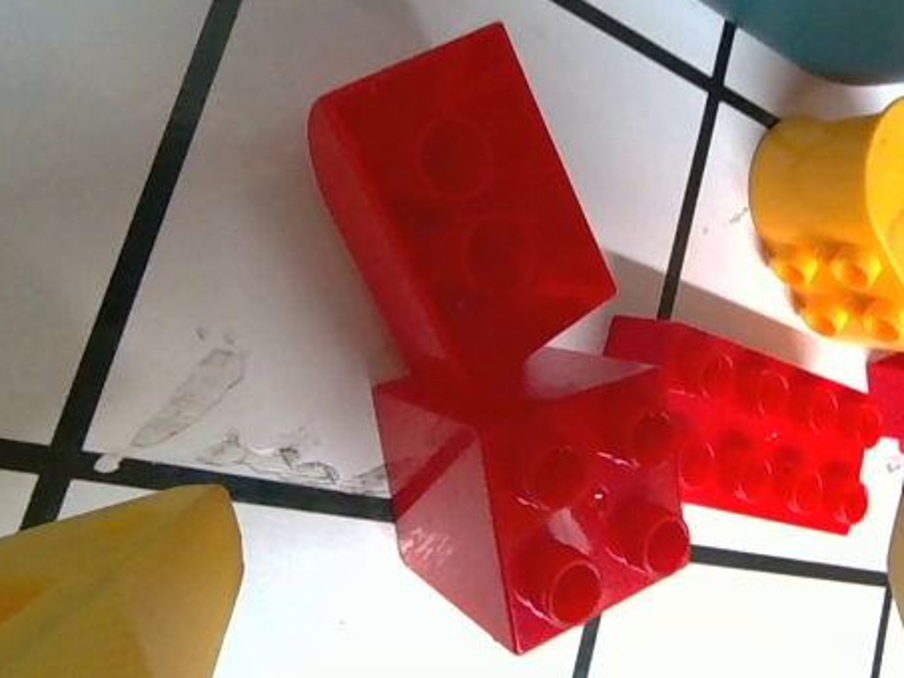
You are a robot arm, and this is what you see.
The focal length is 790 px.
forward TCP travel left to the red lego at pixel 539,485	10 millimetres
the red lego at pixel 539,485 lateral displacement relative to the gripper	left 3 millimetres
